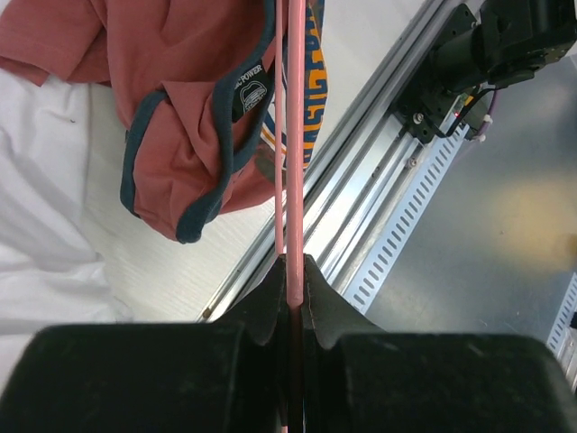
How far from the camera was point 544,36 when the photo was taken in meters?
0.310

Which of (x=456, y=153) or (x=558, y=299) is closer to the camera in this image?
(x=456, y=153)

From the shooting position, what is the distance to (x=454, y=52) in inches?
15.63

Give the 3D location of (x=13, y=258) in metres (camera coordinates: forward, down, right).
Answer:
(0.203, 0.024, -0.163)

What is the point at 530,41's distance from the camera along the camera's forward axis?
1.038 feet

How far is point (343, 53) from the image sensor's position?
38.6 cm

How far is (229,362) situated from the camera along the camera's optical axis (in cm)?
3.3

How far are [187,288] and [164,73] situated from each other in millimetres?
176

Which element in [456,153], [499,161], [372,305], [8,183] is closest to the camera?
[8,183]

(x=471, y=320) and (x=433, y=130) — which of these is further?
(x=471, y=320)

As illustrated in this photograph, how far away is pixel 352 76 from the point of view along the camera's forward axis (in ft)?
1.285

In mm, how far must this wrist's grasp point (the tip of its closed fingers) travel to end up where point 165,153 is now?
121

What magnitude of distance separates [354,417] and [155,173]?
215mm

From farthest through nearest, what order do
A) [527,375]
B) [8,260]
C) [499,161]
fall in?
[499,161]
[8,260]
[527,375]

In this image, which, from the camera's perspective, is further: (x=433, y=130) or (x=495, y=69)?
(x=433, y=130)

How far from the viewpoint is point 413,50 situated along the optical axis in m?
0.432

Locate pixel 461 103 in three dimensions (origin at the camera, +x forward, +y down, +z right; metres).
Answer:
(0.454, -0.148, 0.218)

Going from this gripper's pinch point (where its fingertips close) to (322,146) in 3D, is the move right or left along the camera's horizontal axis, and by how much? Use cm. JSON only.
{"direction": "right", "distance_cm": 3.0}

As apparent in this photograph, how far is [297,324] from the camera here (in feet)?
0.282

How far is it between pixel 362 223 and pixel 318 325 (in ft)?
1.069

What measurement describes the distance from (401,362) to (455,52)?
1.479 feet

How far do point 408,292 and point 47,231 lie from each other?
0.370 meters

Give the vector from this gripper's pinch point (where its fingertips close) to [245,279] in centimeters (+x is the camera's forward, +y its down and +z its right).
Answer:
(18.6, 4.0, -4.6)

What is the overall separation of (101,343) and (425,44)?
1.642 feet

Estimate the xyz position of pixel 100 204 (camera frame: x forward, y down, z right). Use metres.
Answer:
(0.279, -0.010, -0.154)

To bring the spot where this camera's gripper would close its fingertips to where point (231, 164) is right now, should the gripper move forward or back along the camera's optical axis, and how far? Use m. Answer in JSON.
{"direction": "forward", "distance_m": 0.078}

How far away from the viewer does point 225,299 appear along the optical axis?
0.326 meters
